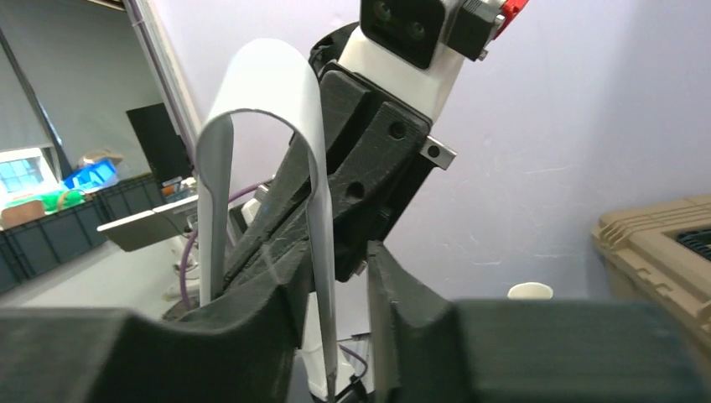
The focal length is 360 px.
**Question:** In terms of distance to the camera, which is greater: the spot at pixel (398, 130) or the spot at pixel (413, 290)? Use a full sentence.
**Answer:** Checking the spot at pixel (398, 130) against the spot at pixel (413, 290), the farther from the camera turns out to be the spot at pixel (398, 130).

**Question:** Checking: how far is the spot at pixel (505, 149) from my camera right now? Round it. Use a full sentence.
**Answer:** From where the picture was taken, the spot at pixel (505, 149) is about 74 centimeters away.

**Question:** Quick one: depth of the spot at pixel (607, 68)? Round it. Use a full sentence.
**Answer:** From where the picture was taken, the spot at pixel (607, 68) is about 67 centimeters away.

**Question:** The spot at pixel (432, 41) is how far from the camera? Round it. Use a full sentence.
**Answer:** From the lens, the spot at pixel (432, 41) is about 16 centimeters away.

